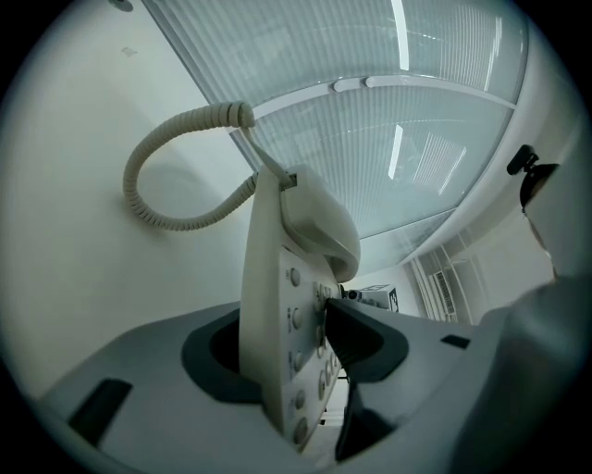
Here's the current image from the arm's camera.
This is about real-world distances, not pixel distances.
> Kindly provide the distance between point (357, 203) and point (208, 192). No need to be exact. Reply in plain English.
The 3D distance between point (357, 203) and point (208, 192) comes to 71 centimetres.
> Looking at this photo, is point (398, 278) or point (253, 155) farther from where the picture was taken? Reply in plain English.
Of point (398, 278) and point (253, 155), the one sitting further away is point (398, 278).
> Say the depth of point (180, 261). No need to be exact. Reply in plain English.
The distance from the camera to point (180, 261) is 14 centimetres.
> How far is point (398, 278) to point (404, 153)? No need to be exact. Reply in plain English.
The estimated distance from point (404, 153) to point (398, 278) is 307 centimetres.
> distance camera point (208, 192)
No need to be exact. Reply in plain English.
The distance from the camera to point (208, 192) is 22 centimetres.
